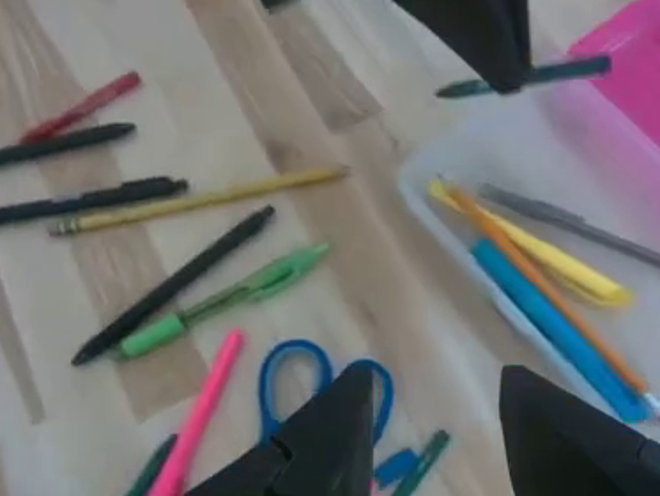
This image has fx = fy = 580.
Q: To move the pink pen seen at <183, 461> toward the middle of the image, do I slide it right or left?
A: right
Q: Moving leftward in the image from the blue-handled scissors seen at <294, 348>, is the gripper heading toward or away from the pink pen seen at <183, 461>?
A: toward
